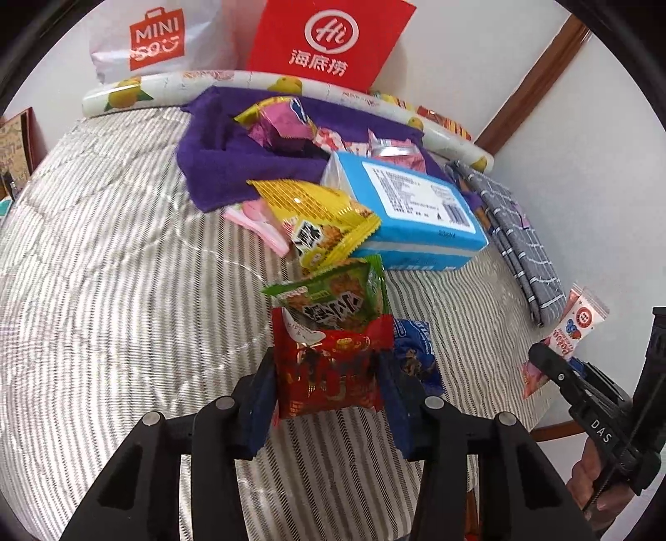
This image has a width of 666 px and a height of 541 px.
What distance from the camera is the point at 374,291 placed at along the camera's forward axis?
0.439ft

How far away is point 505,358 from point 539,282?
0.18 m

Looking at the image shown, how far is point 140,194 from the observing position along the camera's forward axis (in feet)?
0.56

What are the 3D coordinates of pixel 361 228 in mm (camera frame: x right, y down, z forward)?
(20, -38, 154)

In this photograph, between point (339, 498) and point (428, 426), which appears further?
point (339, 498)

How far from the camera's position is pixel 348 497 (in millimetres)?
121

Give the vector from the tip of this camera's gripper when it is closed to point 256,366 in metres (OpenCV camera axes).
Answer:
(-0.044, 0.012, 0.015)

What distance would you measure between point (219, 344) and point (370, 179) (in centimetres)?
15.9

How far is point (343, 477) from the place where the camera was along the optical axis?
12.7 cm

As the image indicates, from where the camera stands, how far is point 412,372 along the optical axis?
16.5 cm

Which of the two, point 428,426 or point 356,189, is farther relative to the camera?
point 356,189

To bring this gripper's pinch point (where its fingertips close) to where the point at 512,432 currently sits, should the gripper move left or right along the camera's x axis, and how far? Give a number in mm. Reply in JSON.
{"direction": "right", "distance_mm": 56}

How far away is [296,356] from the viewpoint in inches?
4.01

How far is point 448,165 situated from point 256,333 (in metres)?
0.48

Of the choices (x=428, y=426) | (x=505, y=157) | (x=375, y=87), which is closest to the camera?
(x=428, y=426)

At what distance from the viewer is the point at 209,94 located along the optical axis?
0.23 meters

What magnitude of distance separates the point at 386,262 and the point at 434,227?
5.0cm

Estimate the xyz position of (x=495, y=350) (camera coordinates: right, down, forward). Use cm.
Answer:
(18.4, 6.8, 23.4)

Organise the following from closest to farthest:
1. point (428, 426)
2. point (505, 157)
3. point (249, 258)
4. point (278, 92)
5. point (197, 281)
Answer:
point (428, 426)
point (197, 281)
point (249, 258)
point (278, 92)
point (505, 157)

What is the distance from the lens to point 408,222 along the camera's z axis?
0.18 meters

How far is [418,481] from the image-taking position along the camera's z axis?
138mm

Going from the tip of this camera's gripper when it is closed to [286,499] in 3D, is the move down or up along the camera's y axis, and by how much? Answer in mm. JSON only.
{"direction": "down", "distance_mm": 86}

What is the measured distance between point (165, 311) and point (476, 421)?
0.17 m

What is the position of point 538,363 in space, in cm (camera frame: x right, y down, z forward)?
(16.8, 5.9, 14.7)

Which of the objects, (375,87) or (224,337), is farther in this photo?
(375,87)

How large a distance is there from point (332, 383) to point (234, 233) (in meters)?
0.14

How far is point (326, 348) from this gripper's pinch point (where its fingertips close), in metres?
0.03
